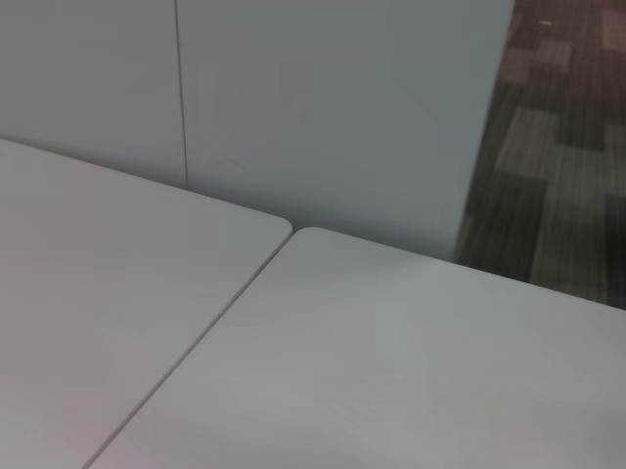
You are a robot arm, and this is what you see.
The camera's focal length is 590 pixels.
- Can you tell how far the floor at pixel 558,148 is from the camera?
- 2.802 m
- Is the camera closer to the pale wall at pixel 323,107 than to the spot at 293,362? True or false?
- false
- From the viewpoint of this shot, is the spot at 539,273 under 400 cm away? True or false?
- true
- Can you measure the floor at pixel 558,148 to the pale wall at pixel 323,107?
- 2.381 m
